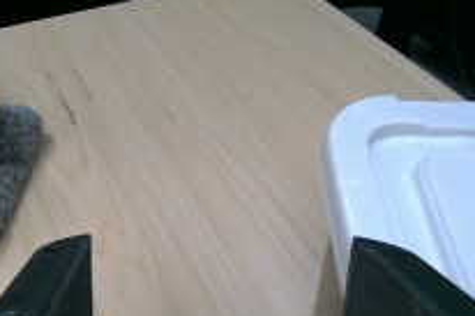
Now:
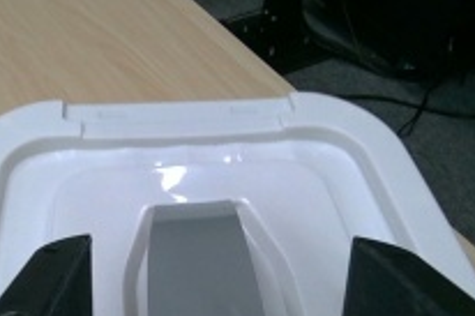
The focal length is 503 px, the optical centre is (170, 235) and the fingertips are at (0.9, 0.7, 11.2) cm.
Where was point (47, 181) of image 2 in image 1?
[402, 159]
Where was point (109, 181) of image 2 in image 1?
[459, 160]
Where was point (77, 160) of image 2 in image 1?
[420, 144]
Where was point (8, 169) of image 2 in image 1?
[369, 147]
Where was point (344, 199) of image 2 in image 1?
out of view
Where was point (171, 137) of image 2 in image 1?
out of view
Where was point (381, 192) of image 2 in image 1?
out of view
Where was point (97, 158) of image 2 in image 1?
[438, 143]
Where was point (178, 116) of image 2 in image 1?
out of view
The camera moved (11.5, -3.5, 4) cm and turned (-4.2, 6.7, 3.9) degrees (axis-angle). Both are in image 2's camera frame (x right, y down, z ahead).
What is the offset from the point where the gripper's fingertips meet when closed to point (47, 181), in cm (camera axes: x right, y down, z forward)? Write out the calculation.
Same point in image 1: (402, 159)
Lens distortion: small
Without the rotation = (402, 159) rotated by (4.2, -6.7, -3.9) degrees = (330, 112)
Shift in x = 330 - 47 = 283 px
Pixels from centre = 330 - 170 = 160 px
Depth = (focal length * move right - pixels from centre * move ahead) / shift = (503 * 11.5 - 160 * 4) / 283 = (5784.5 - 640) / 283 = 5144.5 / 283 = 18.2 cm
Right of the camera = (x - centre x) * depth / focal length = (47 - 170) * 18.2 / 503 = -4.5 cm
Down from the camera = (y - centre y) * depth / focal length = (181 - 235) * 18.2 / 503 = -2.0 cm
From the fingertips = (right, down, depth) - fingertips = (-4.5, -2.0, 18.2) - (0.9, 0.7, 11.2) = (-5.4, -2.7, 7.0) cm
Between the fingers? no
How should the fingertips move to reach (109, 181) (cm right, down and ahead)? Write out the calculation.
Same point in image 1: (459, 160)
Lens distortion: small
Without the rotation = (459, 160) rotated by (4.2, -6.7, -3.9) degrees = (382, 110)
Shift in x = 382 - 109 = 273 px
Pixels from centre = 382 - 170 = 212 px
Depth = (focal length * move right - pixels from centre * move ahead) / shift = (503 * 11.5 - 212 * 4) / 273 = (5784.5 - 848) / 273 = 4936.5 / 273 = 18.1 cm
Right of the camera = (x - centre x) * depth / focal length = (109 - 170) * 18.1 / 503 = -2.2 cm
Down from the camera = (y - centre y) * depth / focal length = (181 - 235) * 18.1 / 503 = -1.9 cm
From the fingertips = (right, down, depth) - fingertips = (-2.2, -1.9, 18.1) - (0.9, 0.7, 11.2) = (-3.1, -2.6, 6.9) cm
Between the fingers? no
